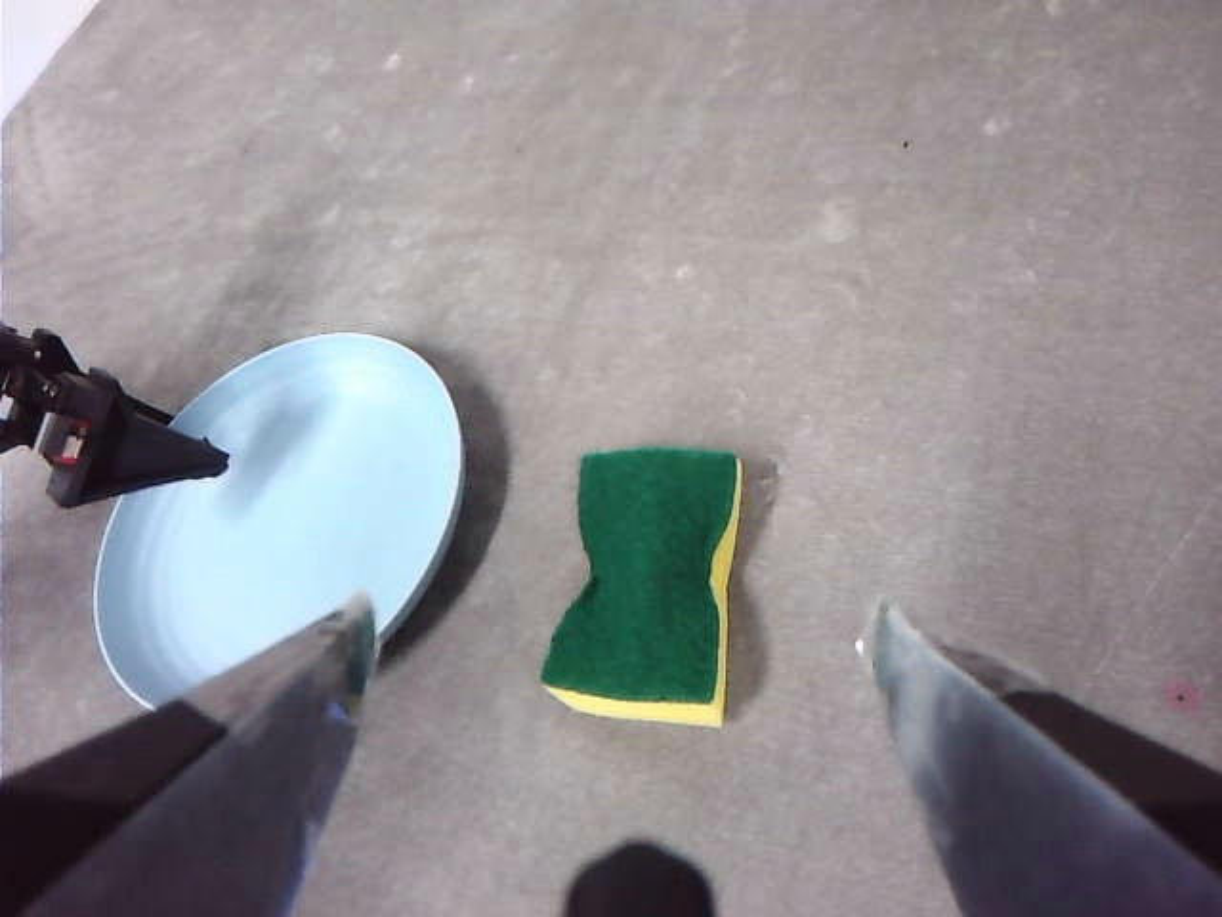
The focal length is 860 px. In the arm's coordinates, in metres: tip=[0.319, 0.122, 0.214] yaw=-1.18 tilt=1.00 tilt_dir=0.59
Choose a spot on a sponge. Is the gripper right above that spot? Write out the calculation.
Sponge: at (650, 579)
Where the gripper would land: (791, 852)
Error right in the image ≈ -0.039 m
Error up in the image ≈ 0.089 m
Image right, in the arm's axes = (cos(yaw), sin(yaw)) = (cos(-1.18), sin(-1.18)) = (0.381, -0.925)
Image up, in the arm's axes = (-sin(yaw), cos(yaw)) = (0.925, 0.381)
Move = error right × image right + error up × image up = -0.039 × (0.381, -0.925) + 0.089 × (0.925, 0.381) = (0.067, 0.070) m
New position = tip + move = (0.319, 0.122) + (0.067, 0.070) = (0.386, 0.192) m
Length of the move = √(0.067² + 0.070²) = 0.097 m
Lined up (within 0.02 m)? 0.097 ≥ 0.02, so no
